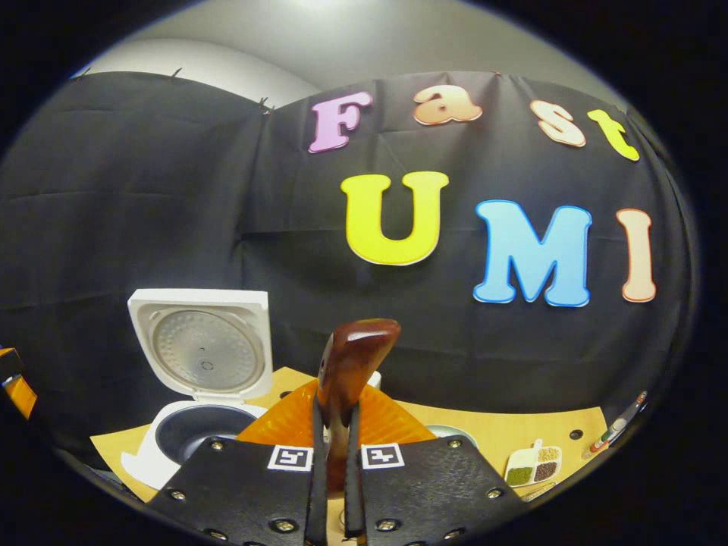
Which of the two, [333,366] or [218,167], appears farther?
[218,167]

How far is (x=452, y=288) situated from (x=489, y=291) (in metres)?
0.107

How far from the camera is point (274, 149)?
0.952 m

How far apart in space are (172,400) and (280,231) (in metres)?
1.057

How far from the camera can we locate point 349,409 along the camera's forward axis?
0.093 m

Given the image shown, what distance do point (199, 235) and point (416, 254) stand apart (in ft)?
2.997

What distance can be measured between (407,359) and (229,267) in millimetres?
913

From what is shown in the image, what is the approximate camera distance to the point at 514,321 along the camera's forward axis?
0.560 m

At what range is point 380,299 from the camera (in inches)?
28.64

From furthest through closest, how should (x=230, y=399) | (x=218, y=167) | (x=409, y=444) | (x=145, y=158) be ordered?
1. (x=218, y=167)
2. (x=145, y=158)
3. (x=230, y=399)
4. (x=409, y=444)

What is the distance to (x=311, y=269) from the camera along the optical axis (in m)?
0.836

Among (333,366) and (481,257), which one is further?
(481,257)

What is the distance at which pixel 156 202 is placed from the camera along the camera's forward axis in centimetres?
69.8

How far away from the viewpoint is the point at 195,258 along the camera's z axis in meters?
0.890

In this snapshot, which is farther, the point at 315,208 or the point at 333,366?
the point at 315,208

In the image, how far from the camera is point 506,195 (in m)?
0.570

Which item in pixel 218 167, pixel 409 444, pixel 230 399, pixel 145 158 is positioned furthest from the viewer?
pixel 218 167

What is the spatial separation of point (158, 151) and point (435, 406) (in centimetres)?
155.1

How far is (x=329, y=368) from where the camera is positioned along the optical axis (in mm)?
85

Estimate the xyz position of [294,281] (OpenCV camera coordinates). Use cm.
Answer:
(-25.2, 3.6, 86.6)

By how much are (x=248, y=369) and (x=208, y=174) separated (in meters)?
1.049

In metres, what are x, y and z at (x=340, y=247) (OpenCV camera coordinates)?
(-0.077, -0.094, 0.790)

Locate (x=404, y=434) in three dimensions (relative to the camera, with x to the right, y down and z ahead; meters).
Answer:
(0.019, 0.072, 0.076)
